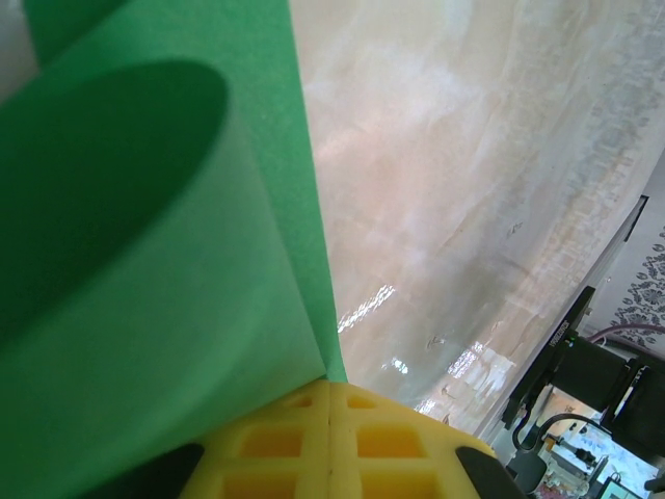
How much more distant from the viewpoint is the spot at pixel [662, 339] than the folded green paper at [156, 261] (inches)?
Around 25.4 in.
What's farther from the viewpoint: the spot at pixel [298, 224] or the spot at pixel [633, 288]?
The spot at pixel [633, 288].
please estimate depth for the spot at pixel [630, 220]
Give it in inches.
Around 22.2 in.
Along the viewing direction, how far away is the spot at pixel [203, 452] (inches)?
Around 2.4 in.
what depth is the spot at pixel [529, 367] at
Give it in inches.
Around 16.2 in.
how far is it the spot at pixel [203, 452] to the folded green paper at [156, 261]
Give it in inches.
Around 1.3 in.
